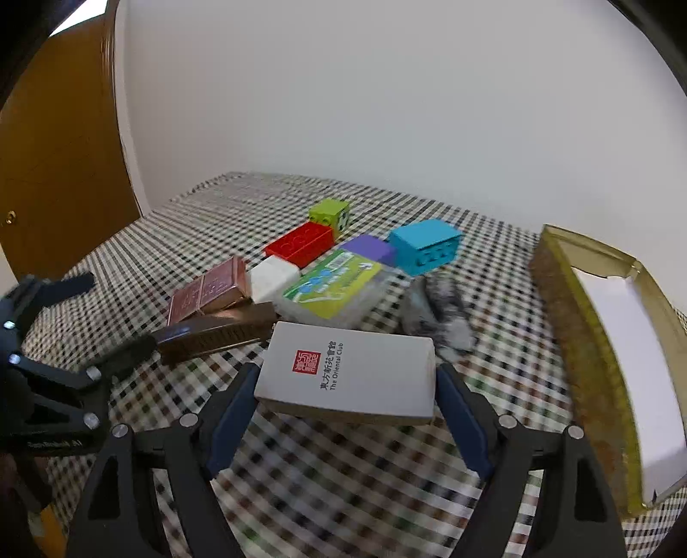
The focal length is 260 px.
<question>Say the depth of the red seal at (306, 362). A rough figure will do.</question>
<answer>108 millimetres</answer>
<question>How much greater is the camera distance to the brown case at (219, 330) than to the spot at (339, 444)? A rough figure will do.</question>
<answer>49 millimetres</answer>
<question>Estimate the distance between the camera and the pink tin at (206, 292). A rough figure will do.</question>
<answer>206 millimetres</answer>
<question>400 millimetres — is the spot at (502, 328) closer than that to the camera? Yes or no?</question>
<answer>yes</answer>
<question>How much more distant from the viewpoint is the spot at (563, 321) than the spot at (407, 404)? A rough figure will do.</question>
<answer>73 millimetres</answer>
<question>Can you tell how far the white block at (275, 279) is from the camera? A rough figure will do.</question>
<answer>227 millimetres</answer>
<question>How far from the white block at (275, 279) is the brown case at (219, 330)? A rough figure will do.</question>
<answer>68 millimetres</answer>
